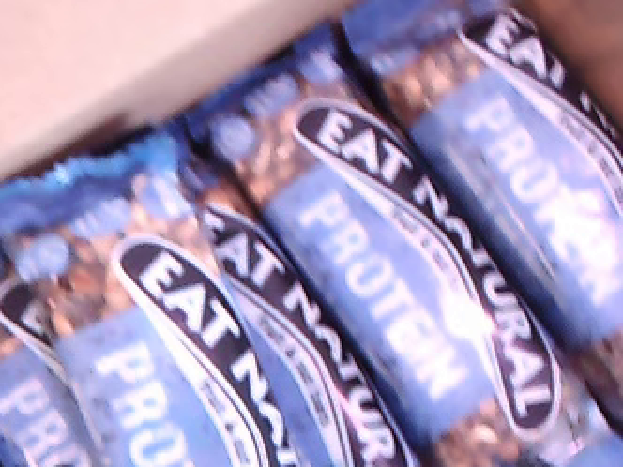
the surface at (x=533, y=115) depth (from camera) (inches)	8.1
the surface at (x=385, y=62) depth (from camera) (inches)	8.2
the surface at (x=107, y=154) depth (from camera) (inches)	7.1
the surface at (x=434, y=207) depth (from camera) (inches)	7.9
